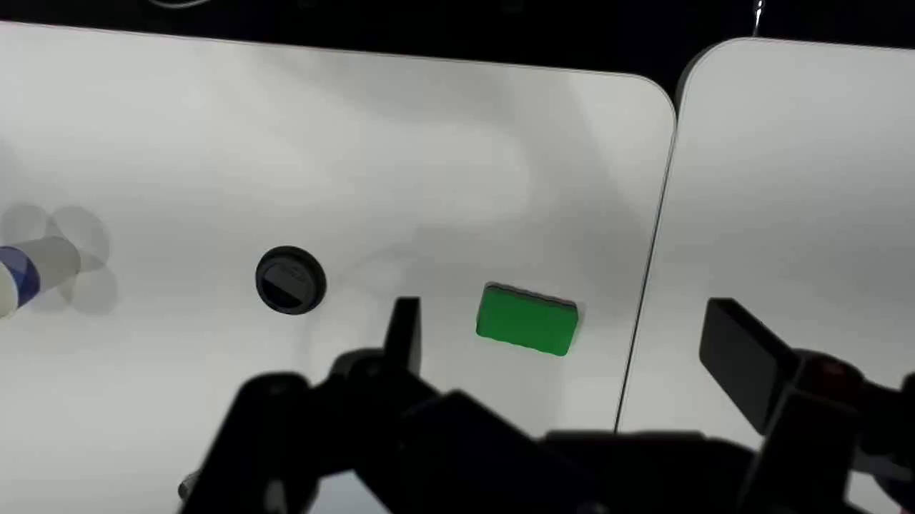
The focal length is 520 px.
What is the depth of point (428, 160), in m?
0.54
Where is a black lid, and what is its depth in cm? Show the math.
Pixel: (290, 279)
Endpoints: (264, 255), (315, 306)
Size in the image = √((315 − 264)² + (306 − 255)²) = 72 px
True size ≈ 7.9 cm
Depth = focal length × true size ÷ size in the image = 520 × 7.9 ÷ 72 = 57.1 cm
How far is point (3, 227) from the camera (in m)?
0.59
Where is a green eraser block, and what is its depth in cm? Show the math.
Pixel: (525, 318)
Endpoints: (480, 307), (574, 331)
Size in the image = √((574 − 480)² + (331 − 307)²) = 97 px
True size ≈ 10.6 cm
Depth = focal length × true size ÷ size in the image = 520 × 10.6 ÷ 97 = 56.8 cm
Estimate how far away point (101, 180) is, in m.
0.57
